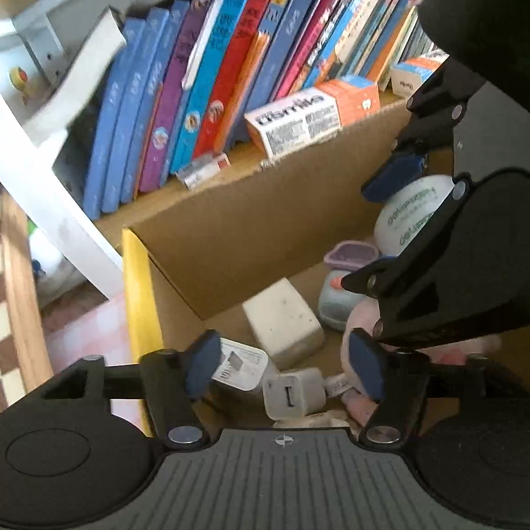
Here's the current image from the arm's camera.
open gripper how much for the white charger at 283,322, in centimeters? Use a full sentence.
A gripper closing on the white charger at 283,322 needs an opening of about 4.3 centimeters.
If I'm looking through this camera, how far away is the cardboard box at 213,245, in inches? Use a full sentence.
The cardboard box at 213,245 is at a depth of 9.1 inches.
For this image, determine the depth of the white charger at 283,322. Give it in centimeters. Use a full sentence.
Relative to the camera, the white charger at 283,322 sits at a depth of 22.8 centimeters.
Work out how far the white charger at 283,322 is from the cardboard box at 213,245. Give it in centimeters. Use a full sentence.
The real-world distance between the white charger at 283,322 and the cardboard box at 213,245 is approximately 7.2 centimeters.
